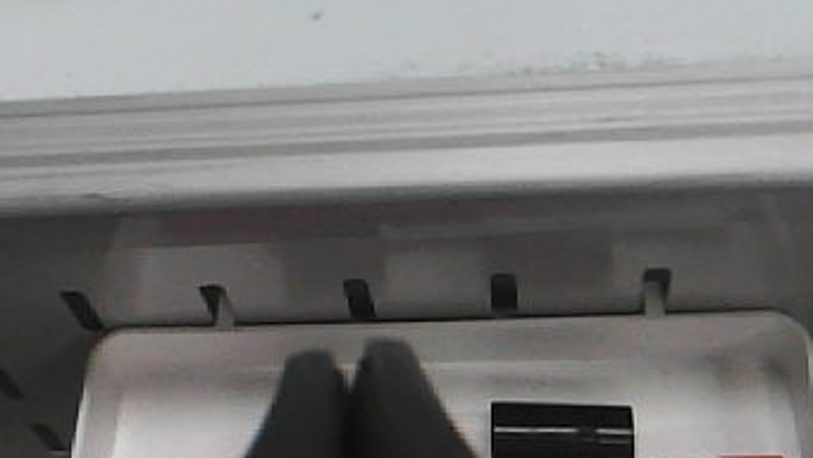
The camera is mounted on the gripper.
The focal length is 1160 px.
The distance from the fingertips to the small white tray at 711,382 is 23.1 centimetres.
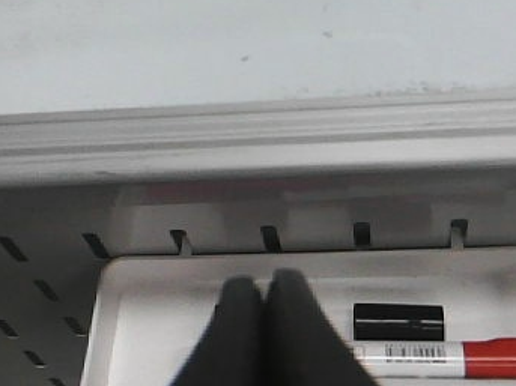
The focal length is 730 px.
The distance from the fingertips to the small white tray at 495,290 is 23.2 centimetres.
